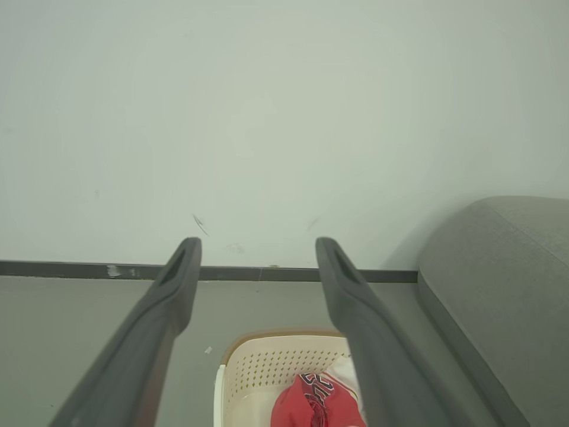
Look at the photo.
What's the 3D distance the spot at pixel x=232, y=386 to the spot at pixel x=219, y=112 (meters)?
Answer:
A string stretched from the spot at pixel x=232, y=386 to the spot at pixel x=219, y=112 would measure 0.469 m.
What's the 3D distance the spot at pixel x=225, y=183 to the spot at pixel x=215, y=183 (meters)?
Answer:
A string stretched from the spot at pixel x=225, y=183 to the spot at pixel x=215, y=183 would measure 0.021 m.
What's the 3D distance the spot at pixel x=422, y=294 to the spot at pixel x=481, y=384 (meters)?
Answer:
A string stretched from the spot at pixel x=422, y=294 to the spot at pixel x=481, y=384 would measure 0.215 m.
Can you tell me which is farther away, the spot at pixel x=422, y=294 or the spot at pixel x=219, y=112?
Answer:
Looking at the spot at pixel x=422, y=294 and the spot at pixel x=219, y=112, the one further back is the spot at pixel x=422, y=294.
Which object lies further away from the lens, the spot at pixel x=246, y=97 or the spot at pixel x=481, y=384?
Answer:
Depth comparison of the spot at pixel x=246, y=97 and the spot at pixel x=481, y=384: the farther is the spot at pixel x=481, y=384.
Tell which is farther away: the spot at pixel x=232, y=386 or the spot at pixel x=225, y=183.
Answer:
Comparing how far the spot at pixel x=232, y=386 and the spot at pixel x=225, y=183 are from the camera, the farther is the spot at pixel x=225, y=183.
